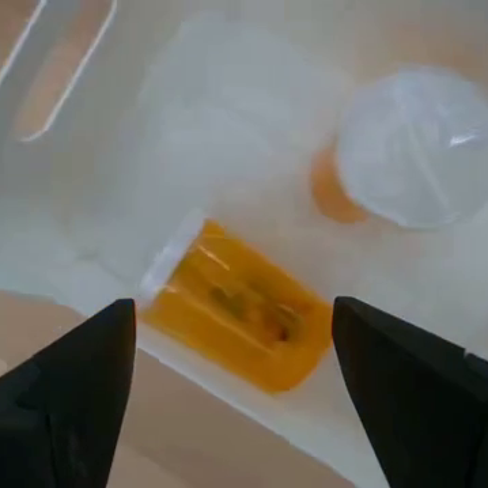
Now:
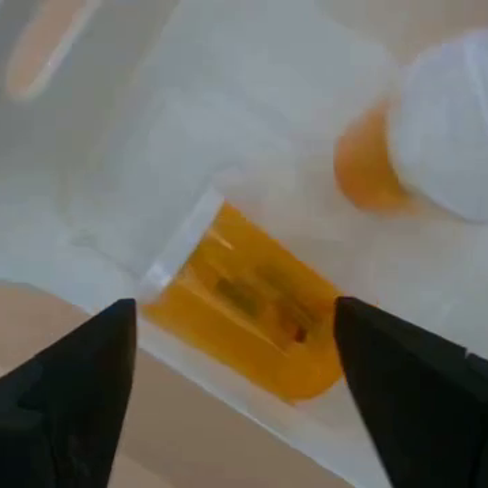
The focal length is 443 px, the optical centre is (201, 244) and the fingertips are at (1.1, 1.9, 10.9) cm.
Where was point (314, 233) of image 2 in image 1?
[293, 243]
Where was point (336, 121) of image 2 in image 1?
[309, 141]
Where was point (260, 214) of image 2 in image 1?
[241, 227]
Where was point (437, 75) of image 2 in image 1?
[371, 110]
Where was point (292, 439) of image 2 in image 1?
[277, 427]
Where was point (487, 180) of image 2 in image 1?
[417, 197]
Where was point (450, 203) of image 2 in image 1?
[392, 215]
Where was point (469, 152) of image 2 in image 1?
[401, 175]
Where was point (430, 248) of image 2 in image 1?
[400, 252]
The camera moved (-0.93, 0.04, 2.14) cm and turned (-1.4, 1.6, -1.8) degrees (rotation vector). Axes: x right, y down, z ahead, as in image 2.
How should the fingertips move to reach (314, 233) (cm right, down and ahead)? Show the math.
Same point in image 1: (293, 243)
Lens distortion: small
Corrected for the turn = (293, 243) rotated by (1.4, -1.6, 1.8) degrees = (280, 235)
Shift in x = 280 - 314 = -34 px
Pixels from centre = 280 - 201 = 79 px
Depth = (focal length * move right - pixels from centre * move ahead) / shift = (443 * (-0.93) - 79 * 2.14) / (-34) = (-411.99 - 169.06) / (-34) = -581.05 / (-34) = 17.1 cm
Right of the camera = (x - centre x) * depth / focal length = (314 - 201) * 17.1 / 443 = 4.4 cm
Down from the camera = (y - centre y) * depth / focal length = (233 - 244) * 17.1 / 443 = -0.4 cm
Offset = (right, down, depth) - fingertips = (4.4, -0.4, 17.1) - (1.1, 1.9, 10.9) = (3.3, -2.3, 6.2) cm
Between the fingers? no
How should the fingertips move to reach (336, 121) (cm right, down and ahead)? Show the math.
Same point in image 1: (309, 141)
Lens distortion: small
Corrected for the turn = (309, 141) rotated by (1.4, -1.6, 1.8) degrees = (300, 133)
Shift in x = 300 - 336 = -36 px
Pixels from centre = 300 - 201 = 99 px
Depth = (focal length * move right - pixels from centre * move ahead) / shift = (443 * (-0.93) - 99 * 2.14) / (-36) = (-411.99 - 211.86) / (-36) = -623.85 / (-36) = 17.3 cm
Right of the camera = (x - centre x) * depth / focal length = (336 - 201) * 17.3 / 443 = 5.3 cm
Down from the camera = (y - centre y) * depth / focal length = (121 - 244) * 17.3 / 443 = -4.8 cm
Offset = (right, down, depth) - fingertips = (5.3, -4.8, 17.3) - (1.1, 1.9, 10.9) = (4.2, -6.7, 6.4) cm
Between the fingers? no
